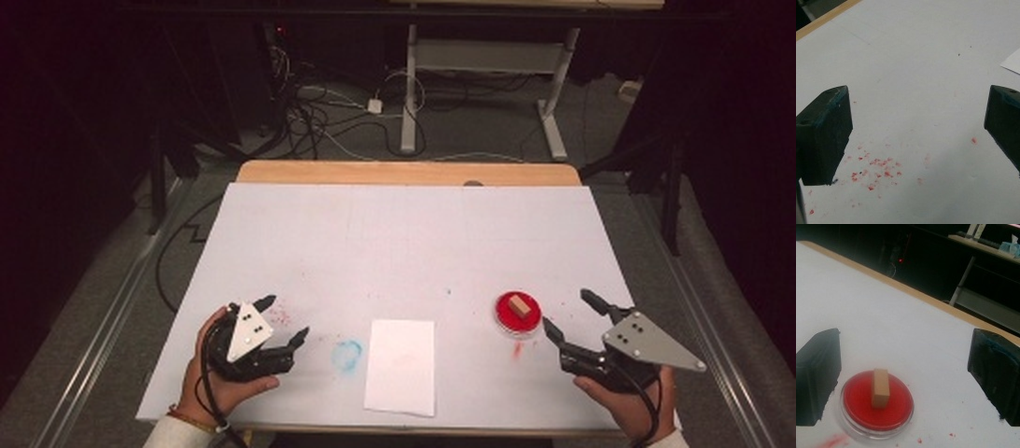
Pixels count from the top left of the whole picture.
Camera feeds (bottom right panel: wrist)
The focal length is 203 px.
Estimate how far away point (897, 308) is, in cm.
42.6
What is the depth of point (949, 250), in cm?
163.7
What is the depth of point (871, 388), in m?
0.22
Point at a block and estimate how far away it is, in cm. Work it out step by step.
Location: (879, 388)
Edges: (880, 369), (880, 408)
Apparent span = 408 − 369 = 39 px
Actual span ≈ 4.0 cm
Distance = focal length × actual span ÷ apparent span = 203 × 4.0 ÷ 39 = 20.8 cm
